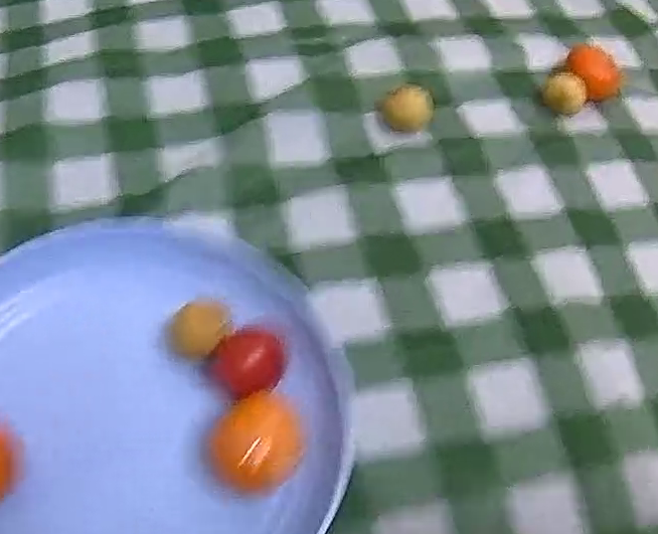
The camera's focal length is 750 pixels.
(1) hey which is further back, the surface at (526, 326) or the surface at (309, 80)
Answer in JSON.
Solution: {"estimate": "surface at (309, 80)"}
(2) I want to know how far the surface at (311, 163) is from the surface at (526, 326). (Unit: centimeters) Round it. Answer in JSON.
Solution: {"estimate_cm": 14}
(3) hey which is further back, the surface at (133, 348) or the surface at (53, 198)
Answer in JSON.
Solution: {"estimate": "surface at (53, 198)"}
(4) Is the surface at (311, 163) or is the surface at (384, 454) the farther one from the camera? Answer in JSON.
Solution: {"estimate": "surface at (311, 163)"}
